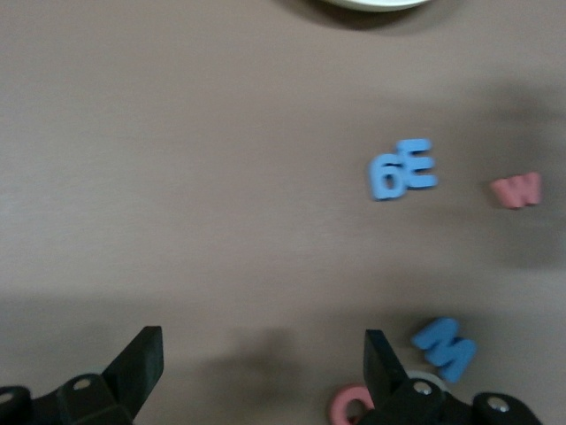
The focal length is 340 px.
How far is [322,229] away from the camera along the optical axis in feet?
0.79

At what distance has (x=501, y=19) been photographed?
29.2 cm

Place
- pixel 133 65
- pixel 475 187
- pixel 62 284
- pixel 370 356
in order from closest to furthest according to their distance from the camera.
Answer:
1. pixel 370 356
2. pixel 62 284
3. pixel 133 65
4. pixel 475 187

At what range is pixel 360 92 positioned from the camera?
10.26 inches

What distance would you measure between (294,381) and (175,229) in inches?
4.94

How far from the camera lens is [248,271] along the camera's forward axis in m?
0.23

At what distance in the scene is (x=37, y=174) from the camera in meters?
0.22

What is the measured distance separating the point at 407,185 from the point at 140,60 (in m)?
0.21

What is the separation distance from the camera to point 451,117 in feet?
0.89

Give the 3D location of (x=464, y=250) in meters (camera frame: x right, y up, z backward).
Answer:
(0.134, -0.025, -0.255)

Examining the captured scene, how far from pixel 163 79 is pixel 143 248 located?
118 millimetres

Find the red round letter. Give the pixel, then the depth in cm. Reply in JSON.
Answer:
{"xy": [349, 407], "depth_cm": 22.5}

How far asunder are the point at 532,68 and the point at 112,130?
1.111 feet

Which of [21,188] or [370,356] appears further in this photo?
[21,188]

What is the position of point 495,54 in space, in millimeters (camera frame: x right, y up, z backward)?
(177, 136, -286)

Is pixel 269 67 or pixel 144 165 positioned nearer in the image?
pixel 144 165

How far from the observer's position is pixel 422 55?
27.4 cm

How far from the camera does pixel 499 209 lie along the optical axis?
0.867 feet
